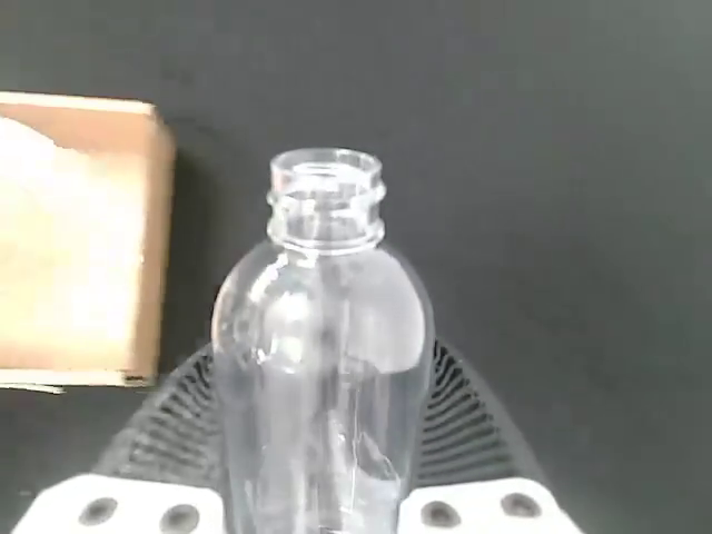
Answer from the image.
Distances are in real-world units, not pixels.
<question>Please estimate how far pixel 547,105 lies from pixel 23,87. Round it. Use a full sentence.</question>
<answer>The real-world distance between pixel 547,105 and pixel 23,87 is approximately 35 cm.</answer>
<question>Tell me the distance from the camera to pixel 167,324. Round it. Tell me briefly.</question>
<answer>The depth of pixel 167,324 is 31 cm.</answer>
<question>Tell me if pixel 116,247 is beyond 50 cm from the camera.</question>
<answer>no</answer>
